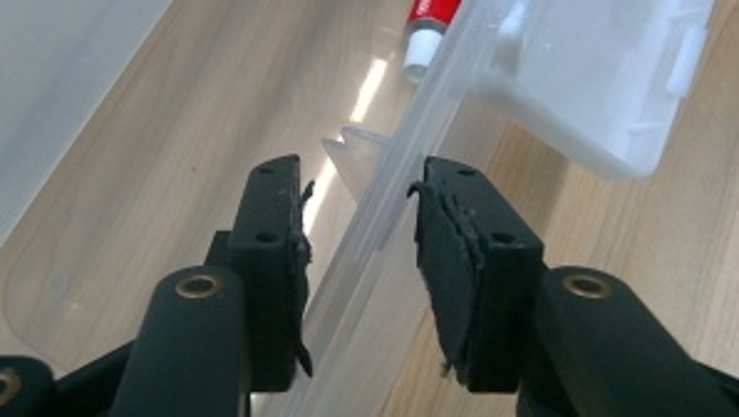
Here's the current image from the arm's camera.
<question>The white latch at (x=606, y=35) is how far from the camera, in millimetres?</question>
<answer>roughly 143 mm</answer>
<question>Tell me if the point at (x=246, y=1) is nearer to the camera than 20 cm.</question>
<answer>no</answer>
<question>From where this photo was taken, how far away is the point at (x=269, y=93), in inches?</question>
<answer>roughly 9.3 in</answer>
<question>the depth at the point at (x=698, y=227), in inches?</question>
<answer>roughly 7.2 in</answer>
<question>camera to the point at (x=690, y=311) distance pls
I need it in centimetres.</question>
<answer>roughly 17.3 cm</answer>
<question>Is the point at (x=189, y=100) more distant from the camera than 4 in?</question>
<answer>yes</answer>
